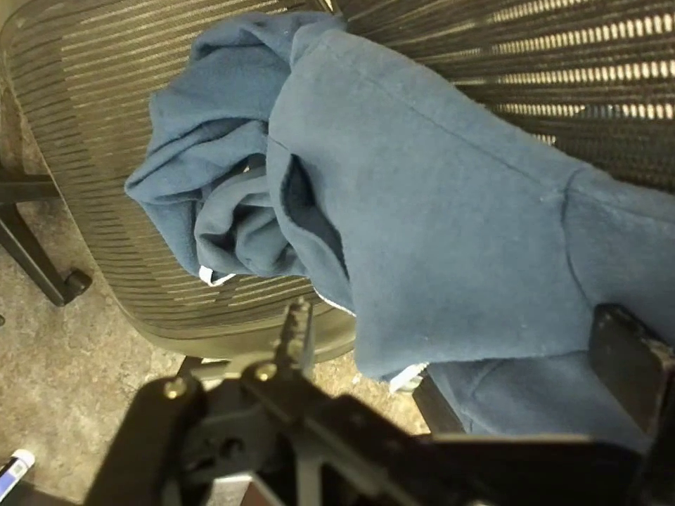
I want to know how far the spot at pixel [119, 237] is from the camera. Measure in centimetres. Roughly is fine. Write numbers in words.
Seventy-four centimetres.

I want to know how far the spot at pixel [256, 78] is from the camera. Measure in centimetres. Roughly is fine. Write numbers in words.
Fifty centimetres.

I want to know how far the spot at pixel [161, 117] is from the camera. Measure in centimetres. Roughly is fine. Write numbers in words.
Fifty-four centimetres.

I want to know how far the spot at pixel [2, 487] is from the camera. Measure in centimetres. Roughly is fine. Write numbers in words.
One hundred fifty-one centimetres.

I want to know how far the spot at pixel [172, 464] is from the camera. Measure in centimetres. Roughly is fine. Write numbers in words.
Nine centimetres.

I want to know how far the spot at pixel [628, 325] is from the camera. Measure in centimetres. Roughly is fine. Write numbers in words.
Fourteen centimetres.

